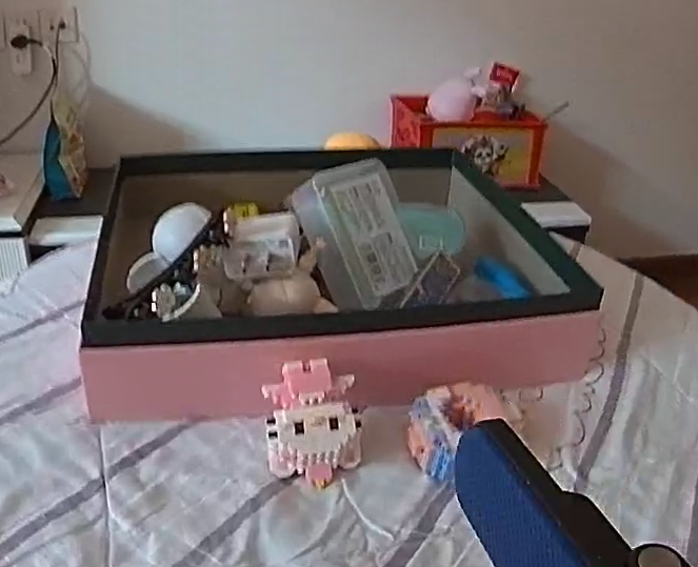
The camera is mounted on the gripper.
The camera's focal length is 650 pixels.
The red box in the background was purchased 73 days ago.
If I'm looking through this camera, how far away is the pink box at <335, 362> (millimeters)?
around 319 mm
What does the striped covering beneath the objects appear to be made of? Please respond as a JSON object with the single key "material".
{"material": "fabric"}
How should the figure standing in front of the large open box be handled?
It should be lifted gently by its main body, without squeezing, so that its small pieces do not come apart.
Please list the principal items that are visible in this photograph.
The photograph shows a large open pink box with a dark rim holding assorted items, a pink and white block figure, a multicoloured block object, a red box in the background, and a blue and black object in the foreground.
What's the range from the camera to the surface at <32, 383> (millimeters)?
around 320 mm
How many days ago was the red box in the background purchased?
The red box in the background was purchased 73 days ago.
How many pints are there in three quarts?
Six pints.
